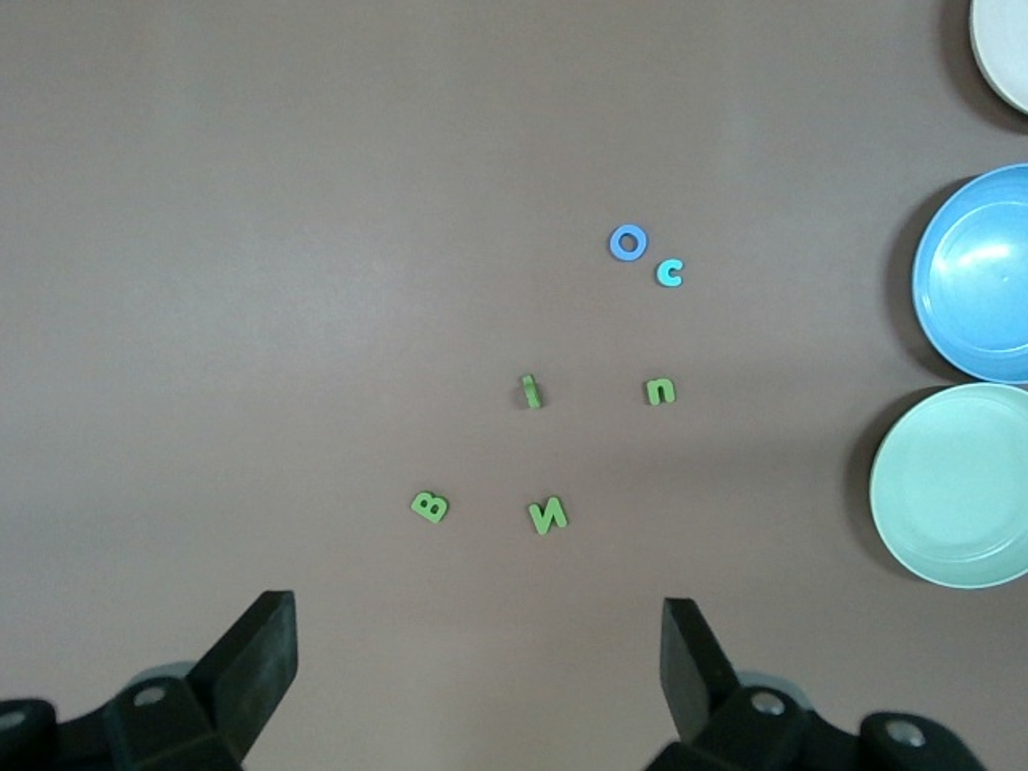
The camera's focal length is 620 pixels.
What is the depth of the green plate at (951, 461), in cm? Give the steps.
Physical span ≈ 19.2 cm
Opposite edges: (949, 389), (949, 585)
Apparent span = 585 - 389 = 196 px
Distance = focal length × physical span / apparent span = 620 × 19.2 / 196 = 60.7 cm
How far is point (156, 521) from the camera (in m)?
0.621
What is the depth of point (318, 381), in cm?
60.5
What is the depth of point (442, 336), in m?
0.599
